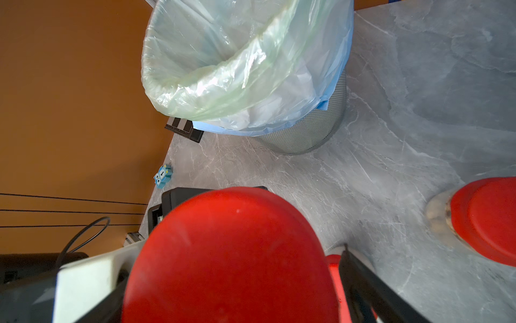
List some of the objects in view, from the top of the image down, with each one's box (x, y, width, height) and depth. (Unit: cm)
1. plastic trash bag: [142, 0, 211, 131]; 13.8 cm
2. black plastic part: [165, 120, 39, 23]; 56.9 cm
3. small blue toy: [154, 164, 19, 25]; 60.4 cm

